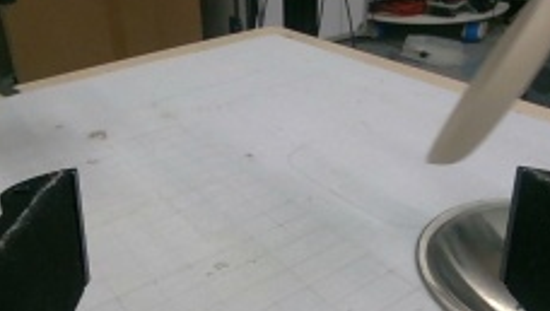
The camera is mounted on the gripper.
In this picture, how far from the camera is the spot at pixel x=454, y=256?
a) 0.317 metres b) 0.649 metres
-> a
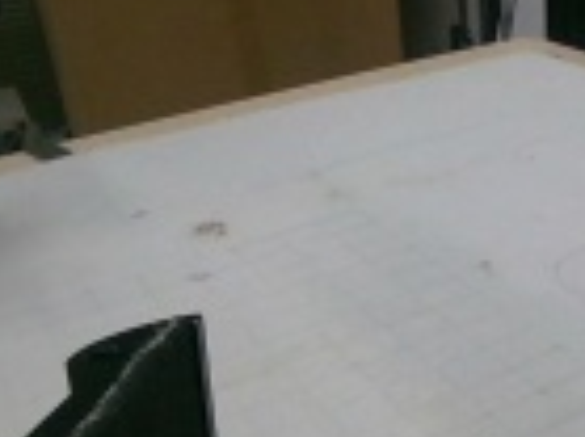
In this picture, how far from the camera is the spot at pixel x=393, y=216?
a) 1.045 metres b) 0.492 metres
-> b
